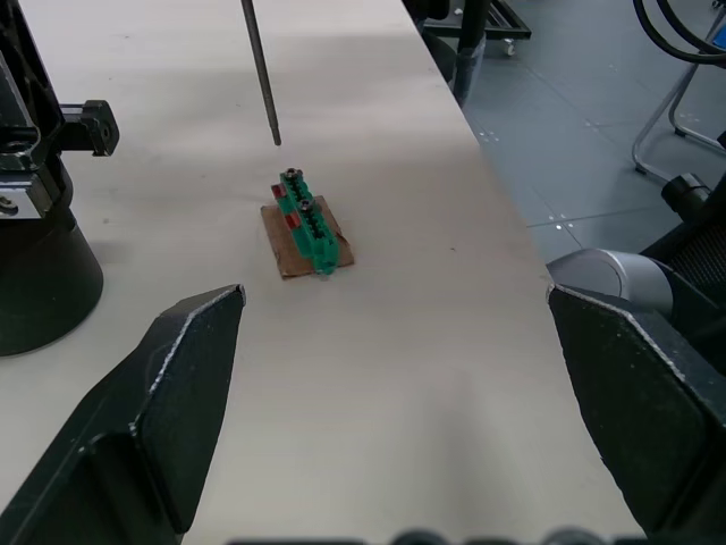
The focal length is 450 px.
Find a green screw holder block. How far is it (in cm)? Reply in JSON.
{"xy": [315, 243], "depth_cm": 15.9}
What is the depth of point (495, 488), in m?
0.121
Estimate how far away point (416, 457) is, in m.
0.126
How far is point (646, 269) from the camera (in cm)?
32.0
